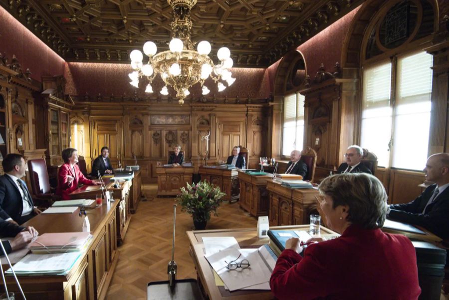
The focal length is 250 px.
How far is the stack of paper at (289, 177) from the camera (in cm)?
354.1
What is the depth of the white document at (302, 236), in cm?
161.1
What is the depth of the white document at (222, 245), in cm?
152.3
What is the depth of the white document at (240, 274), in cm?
121.5
